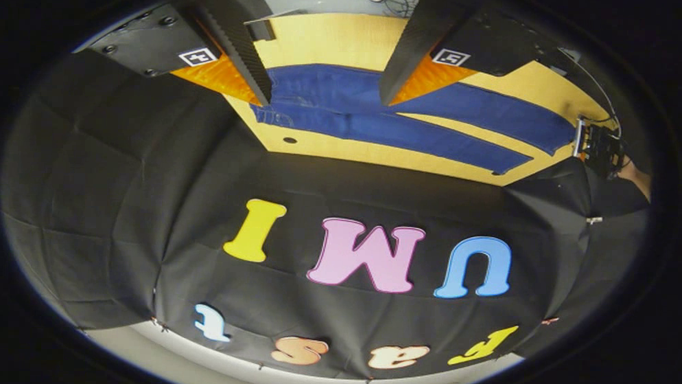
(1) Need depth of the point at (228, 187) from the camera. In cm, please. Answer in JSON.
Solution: {"result_cm": 77.4}
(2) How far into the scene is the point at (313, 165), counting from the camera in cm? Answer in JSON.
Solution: {"result_cm": 79.6}
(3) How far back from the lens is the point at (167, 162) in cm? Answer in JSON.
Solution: {"result_cm": 73.5}
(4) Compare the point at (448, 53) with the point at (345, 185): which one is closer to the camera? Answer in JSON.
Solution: {"result": "point at (448, 53)"}
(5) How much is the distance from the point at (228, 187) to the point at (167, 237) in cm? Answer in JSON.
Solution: {"result_cm": 38.8}
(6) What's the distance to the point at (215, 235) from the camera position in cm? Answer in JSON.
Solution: {"result_cm": 70.7}
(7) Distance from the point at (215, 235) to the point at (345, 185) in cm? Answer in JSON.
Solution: {"result_cm": 52.8}
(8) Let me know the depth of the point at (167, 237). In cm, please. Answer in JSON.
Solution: {"result_cm": 70.3}
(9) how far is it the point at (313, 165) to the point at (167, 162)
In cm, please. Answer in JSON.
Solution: {"result_cm": 66.1}
